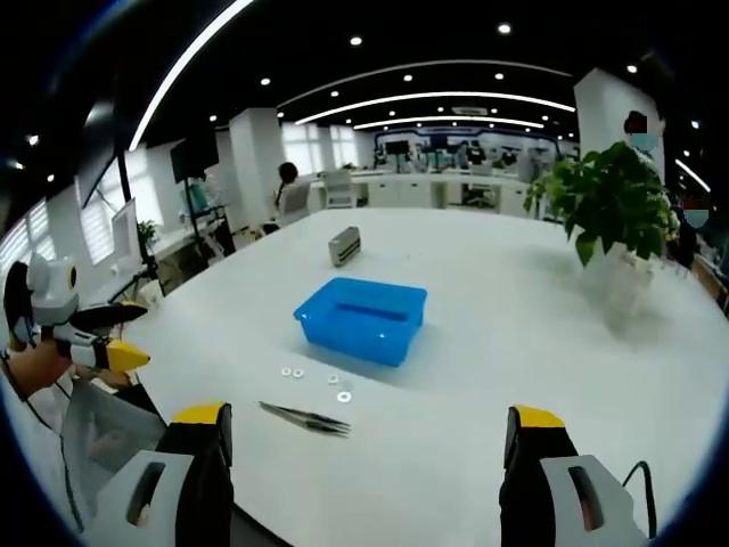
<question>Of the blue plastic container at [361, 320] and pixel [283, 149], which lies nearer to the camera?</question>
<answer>the blue plastic container at [361, 320]</answer>
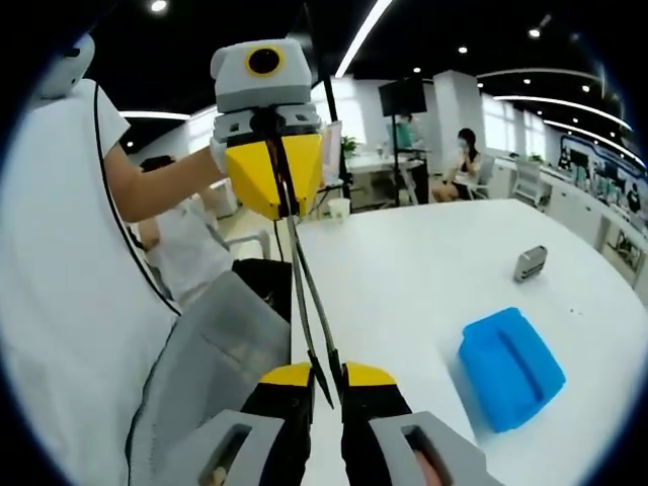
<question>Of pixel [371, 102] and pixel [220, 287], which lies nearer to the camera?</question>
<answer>pixel [220, 287]</answer>
